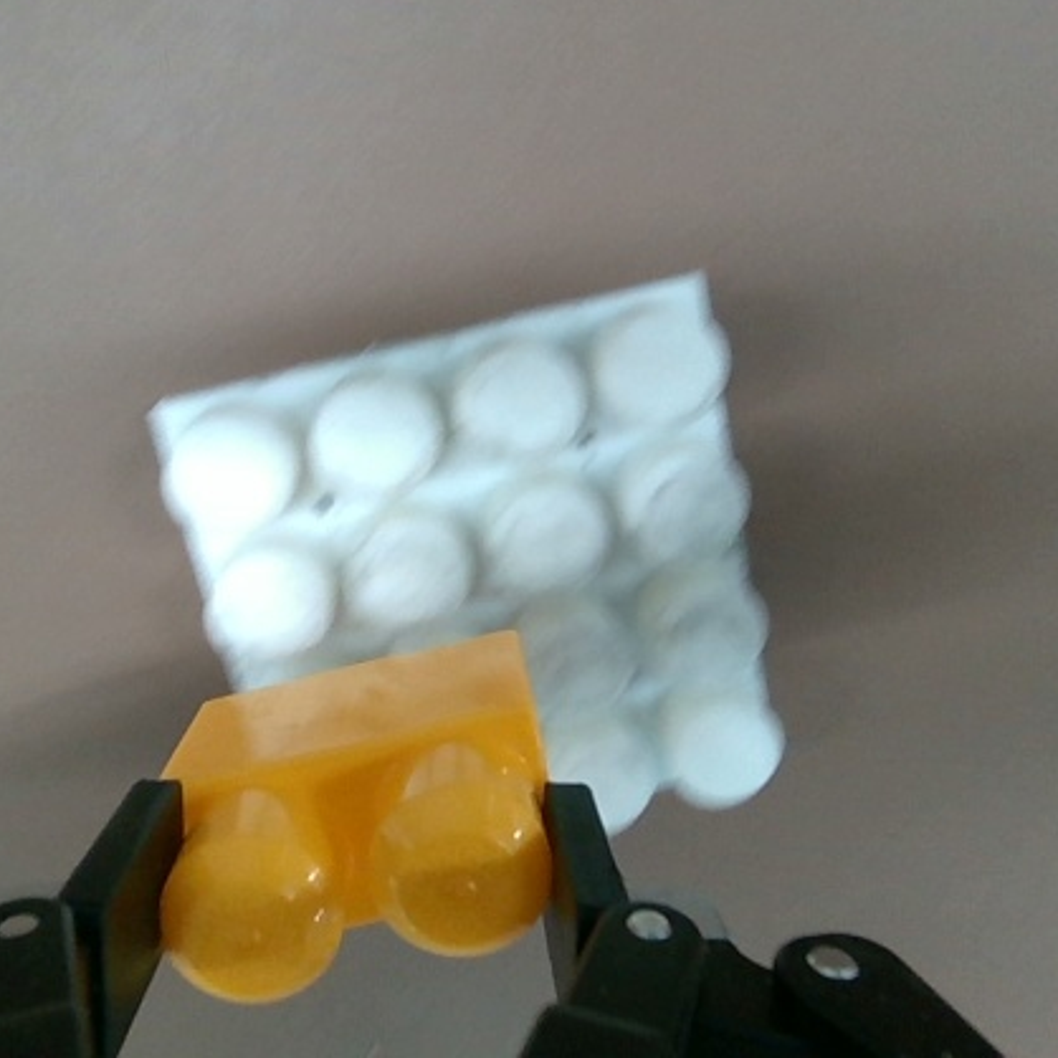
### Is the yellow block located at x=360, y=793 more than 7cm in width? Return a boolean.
False

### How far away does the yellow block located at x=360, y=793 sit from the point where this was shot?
About 15.7cm.

